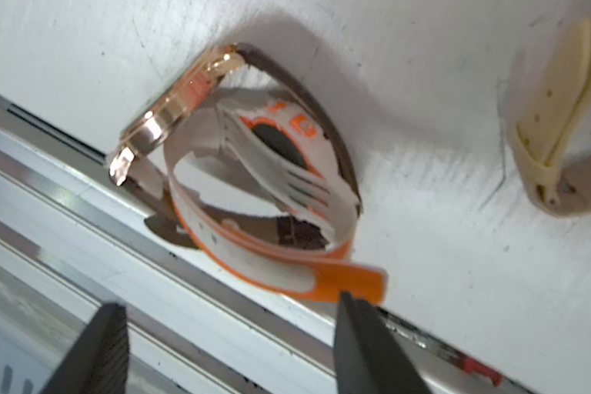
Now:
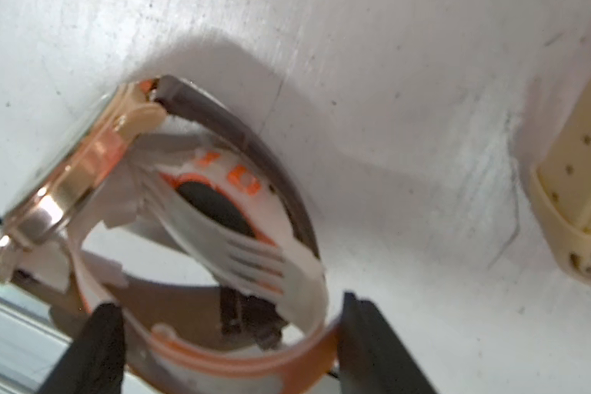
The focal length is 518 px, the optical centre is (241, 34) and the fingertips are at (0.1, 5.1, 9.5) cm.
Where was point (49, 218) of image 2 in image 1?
[152, 135]
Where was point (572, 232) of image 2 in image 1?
[537, 167]
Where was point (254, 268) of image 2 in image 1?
[306, 195]
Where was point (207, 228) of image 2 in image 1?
[272, 161]
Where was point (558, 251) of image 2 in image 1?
[528, 184]
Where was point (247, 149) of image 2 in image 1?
[306, 101]
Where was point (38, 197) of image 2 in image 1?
[145, 119]
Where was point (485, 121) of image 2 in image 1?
[480, 85]
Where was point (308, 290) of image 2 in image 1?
[345, 215]
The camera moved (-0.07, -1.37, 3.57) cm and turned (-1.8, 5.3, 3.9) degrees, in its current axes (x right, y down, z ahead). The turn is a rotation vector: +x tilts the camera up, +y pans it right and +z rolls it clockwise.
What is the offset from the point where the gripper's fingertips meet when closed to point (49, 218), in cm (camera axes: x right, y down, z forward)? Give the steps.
Match in image 1: (152, 135)
Lens distortion: small
Corrected for the turn = (152, 135) rotated by (1.8, -5.3, -3.9) degrees = (109, 128)
Shift in y = 128 − 218 = -90 px
Pixels from centre = 128 − 34 = 94 px
Depth = (focal length × move down − pixels from centre × move ahead) ÷ shift = (518 × (-1.37) − 94 × 3.57) ÷ (-90) = (-709.66 − 335.58) ÷ (-90) = -1045.24 ÷ (-90) = 11.6 cm
Right of the camera ≈ -4.3 cm
Down from the camera ≈ 3.9 cm
From the fingertips = (right, down, depth) − fingertips = (-4.3, 3.9, 11.6) − (0.1, 5.1, 9.5) = (-4.4, -1.2, 2.1) cm
Between the fingers? no
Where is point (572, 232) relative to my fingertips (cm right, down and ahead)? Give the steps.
Match in image 1: (537, 167)
Lens distortion: small
Corrected for the turn = (537, 167) rotated by (1.8, -5.3, -3.9) degrees = (482, 126)
Shift in y = 126 − 232 = -106 px
Pixels from centre = 126 − 34 = 92 px
Depth = (focal length × move down − pixels from centre × move ahead) ÷ shift = (518 × (-1.37) − 92 × 3.57) ÷ (-106) = (-709.66 − 328.44) ÷ (-106) = -1038.1 ÷ (-106) = 9.8 cm
Right of the camera ≈ 6.3 cm
Down from the camera ≈ 3.5 cm
From the fingertips = (right, down, depth) − fingertips = (6.3, 3.5, 9.8) − (0.1, 5.1, 9.5) = (6.2, -1.6, 0.3) cm
Between the fingers? no
